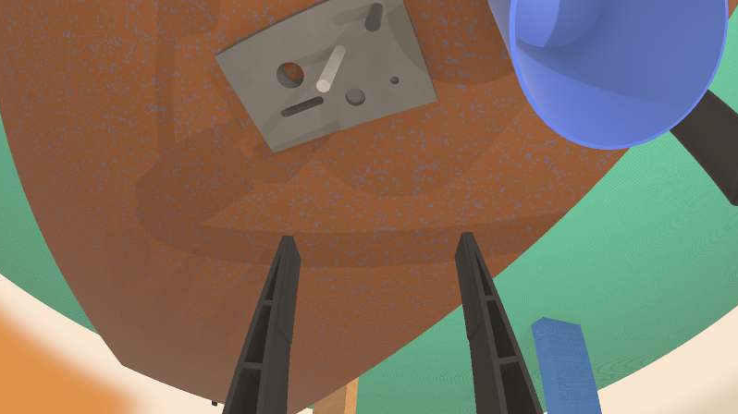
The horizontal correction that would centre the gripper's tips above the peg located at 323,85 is 46 millimetres.
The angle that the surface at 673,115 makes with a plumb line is 9°.
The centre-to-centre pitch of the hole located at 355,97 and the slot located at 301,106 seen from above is 37 millimetres.
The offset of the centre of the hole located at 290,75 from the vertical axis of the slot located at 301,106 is 24 millimetres.
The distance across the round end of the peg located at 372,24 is 8 millimetres.
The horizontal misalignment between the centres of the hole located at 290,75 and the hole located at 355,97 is 45 millimetres.
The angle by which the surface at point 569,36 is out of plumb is 90°.
